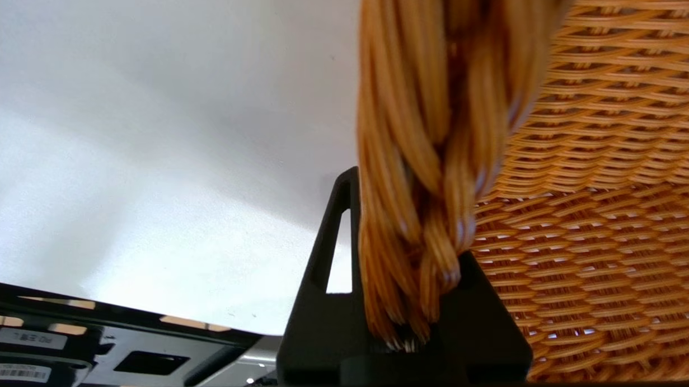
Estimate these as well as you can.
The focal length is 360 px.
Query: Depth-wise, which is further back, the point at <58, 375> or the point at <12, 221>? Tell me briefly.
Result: The more distant is the point at <58, 375>.
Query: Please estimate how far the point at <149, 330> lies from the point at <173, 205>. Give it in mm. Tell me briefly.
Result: Estimated: 185 millimetres.
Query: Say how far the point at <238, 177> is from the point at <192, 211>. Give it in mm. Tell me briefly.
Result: Straight line: 33 millimetres.
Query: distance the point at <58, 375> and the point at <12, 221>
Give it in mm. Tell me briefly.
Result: ~180 millimetres
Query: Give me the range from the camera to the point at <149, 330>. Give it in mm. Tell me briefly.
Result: Estimated at 300 millimetres.
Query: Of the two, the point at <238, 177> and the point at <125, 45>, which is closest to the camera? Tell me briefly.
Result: Going with the point at <125, 45>.
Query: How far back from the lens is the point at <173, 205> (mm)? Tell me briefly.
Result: I'd estimate 173 millimetres.
